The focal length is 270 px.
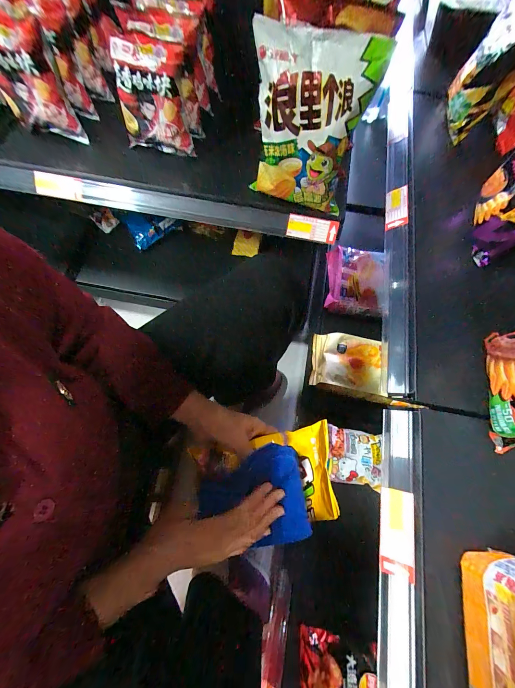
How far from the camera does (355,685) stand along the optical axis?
1.594ft

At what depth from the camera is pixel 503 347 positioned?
35.3cm

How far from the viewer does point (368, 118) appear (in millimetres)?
1120

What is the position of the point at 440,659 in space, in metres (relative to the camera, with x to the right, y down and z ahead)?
(0.200, 0.346, 0.299)

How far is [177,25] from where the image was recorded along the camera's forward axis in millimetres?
416

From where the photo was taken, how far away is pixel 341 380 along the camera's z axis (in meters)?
0.655

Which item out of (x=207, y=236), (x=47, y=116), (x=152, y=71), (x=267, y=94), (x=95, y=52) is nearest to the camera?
(x=267, y=94)

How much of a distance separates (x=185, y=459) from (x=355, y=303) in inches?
22.14

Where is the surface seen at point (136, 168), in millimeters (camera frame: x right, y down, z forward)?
(-273, -397, 616)

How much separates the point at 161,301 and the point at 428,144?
2.544 ft

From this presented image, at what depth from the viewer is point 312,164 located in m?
0.423

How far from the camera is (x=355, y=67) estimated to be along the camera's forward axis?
35.0 cm

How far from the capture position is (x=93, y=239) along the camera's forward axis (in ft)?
2.798

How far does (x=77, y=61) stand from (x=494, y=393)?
0.861 m

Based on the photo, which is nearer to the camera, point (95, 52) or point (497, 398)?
point (497, 398)

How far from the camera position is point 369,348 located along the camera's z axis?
2.237ft

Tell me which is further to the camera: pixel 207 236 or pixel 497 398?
pixel 207 236

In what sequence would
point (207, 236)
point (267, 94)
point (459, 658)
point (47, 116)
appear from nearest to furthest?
point (459, 658)
point (267, 94)
point (47, 116)
point (207, 236)

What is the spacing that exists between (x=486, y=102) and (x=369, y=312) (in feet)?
1.453

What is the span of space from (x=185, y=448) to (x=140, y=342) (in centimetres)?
16.6

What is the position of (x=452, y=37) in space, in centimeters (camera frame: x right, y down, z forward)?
(45.3, -71.2, 63.4)

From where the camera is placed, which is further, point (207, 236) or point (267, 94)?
point (207, 236)

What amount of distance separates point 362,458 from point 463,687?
342mm
